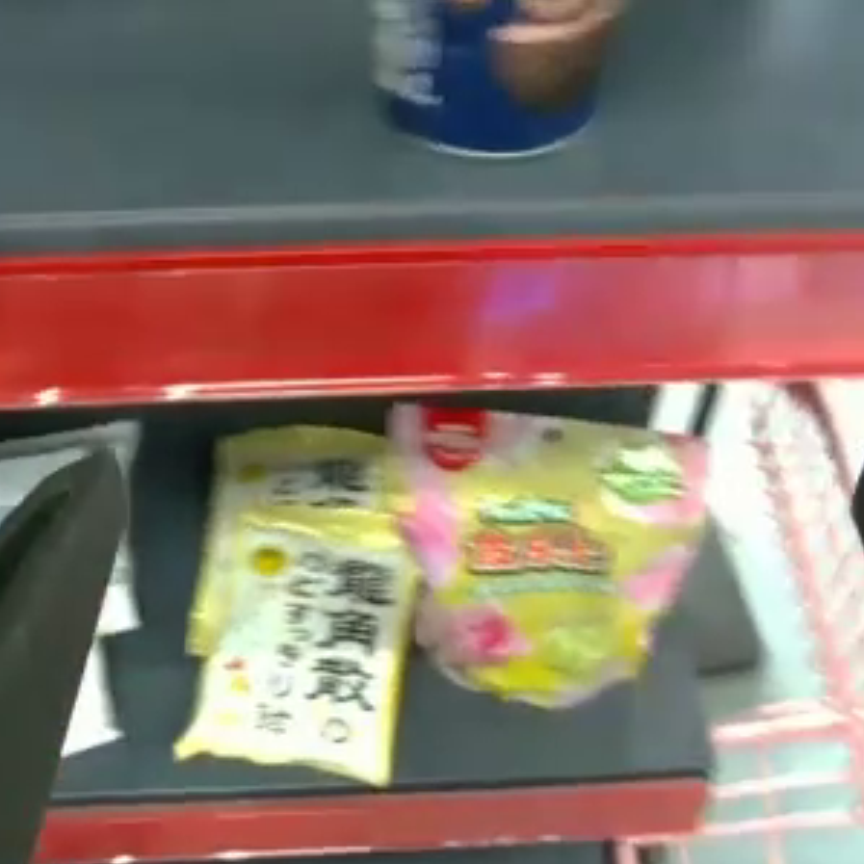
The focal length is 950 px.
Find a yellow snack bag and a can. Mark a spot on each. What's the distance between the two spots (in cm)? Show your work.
Yellow snack bag: pixel (547, 504), depth ≈ 51.0 cm
Can: pixel (489, 59), depth ≈ 24.0 cm
Offset in the image plane ≈ 12.0 cm
Depth offset = 51.0 - 24.0 = 27.0 cm
Total distance = √(offset in the image plane² + depth offset²) = √(12.0² + 27.0²) = 29.5 cm
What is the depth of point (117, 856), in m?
0.602
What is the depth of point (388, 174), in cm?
25.7
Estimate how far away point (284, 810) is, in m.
0.583
